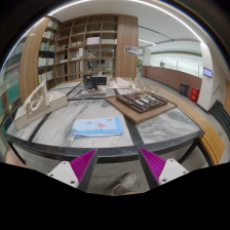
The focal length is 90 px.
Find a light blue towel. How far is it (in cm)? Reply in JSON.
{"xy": [99, 126], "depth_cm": 44.1}
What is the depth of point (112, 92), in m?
1.00
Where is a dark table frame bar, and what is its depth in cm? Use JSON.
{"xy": [115, 147], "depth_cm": 35.5}
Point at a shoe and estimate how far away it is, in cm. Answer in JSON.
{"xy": [125, 183], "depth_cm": 49.2}
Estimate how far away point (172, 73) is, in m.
4.02
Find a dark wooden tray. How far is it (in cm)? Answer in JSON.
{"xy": [143, 102], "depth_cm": 67.4}
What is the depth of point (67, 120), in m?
0.50
